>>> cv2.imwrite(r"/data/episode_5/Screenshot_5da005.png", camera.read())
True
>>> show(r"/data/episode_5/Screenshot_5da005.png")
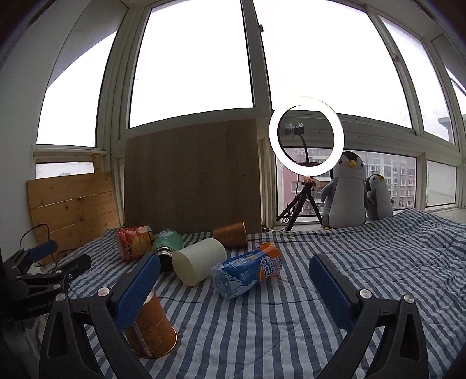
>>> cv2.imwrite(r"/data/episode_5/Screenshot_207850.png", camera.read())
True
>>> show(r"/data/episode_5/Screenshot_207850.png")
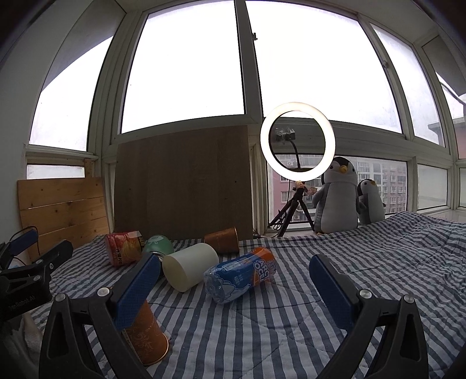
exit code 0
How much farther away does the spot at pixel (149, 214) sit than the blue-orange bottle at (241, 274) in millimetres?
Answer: 344 mm.
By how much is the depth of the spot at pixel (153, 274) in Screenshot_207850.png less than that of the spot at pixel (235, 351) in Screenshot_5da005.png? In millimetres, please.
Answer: 69 mm.
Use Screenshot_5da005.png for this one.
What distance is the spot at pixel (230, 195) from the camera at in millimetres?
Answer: 599 mm.
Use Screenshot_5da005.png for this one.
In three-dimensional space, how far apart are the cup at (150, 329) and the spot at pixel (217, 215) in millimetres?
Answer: 471 mm.
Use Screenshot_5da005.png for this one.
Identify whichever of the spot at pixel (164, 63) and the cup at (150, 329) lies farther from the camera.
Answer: The spot at pixel (164, 63).
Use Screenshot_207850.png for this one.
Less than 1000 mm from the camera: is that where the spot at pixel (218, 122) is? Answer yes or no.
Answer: Yes.
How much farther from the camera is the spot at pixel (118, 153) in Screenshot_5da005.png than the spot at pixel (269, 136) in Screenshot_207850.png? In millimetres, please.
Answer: 125 mm.
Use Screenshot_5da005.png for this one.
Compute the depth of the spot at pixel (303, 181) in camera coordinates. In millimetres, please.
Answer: 572 mm.
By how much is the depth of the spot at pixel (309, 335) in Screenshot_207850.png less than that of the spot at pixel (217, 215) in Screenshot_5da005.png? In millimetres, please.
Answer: 439 mm.
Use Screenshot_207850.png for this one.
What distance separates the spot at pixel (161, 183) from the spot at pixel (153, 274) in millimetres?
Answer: 568 mm.
